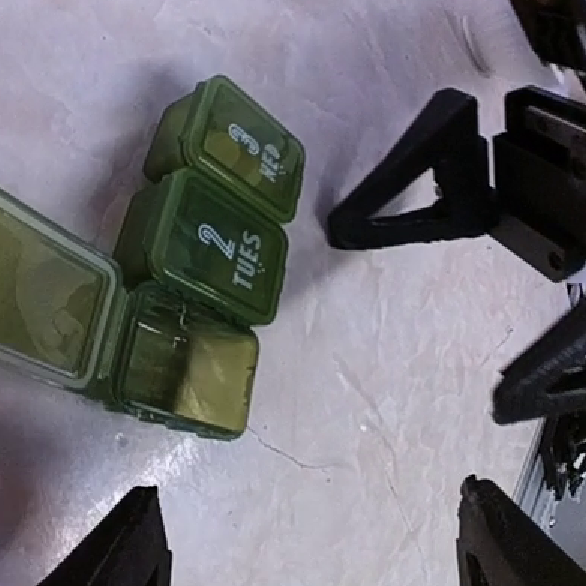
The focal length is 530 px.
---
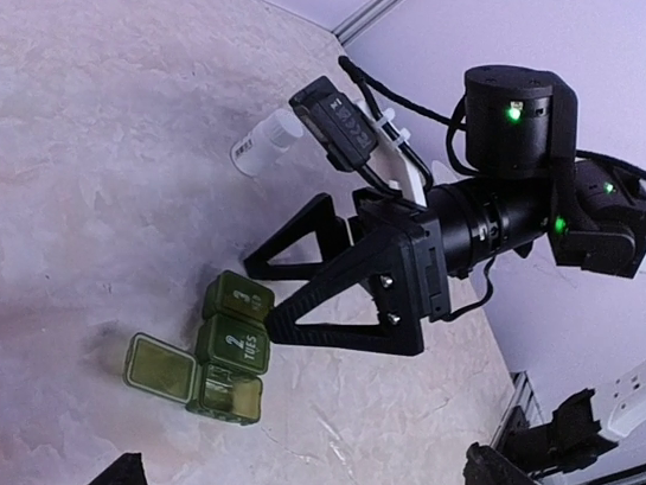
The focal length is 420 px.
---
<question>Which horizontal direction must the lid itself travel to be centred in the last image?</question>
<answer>right</answer>
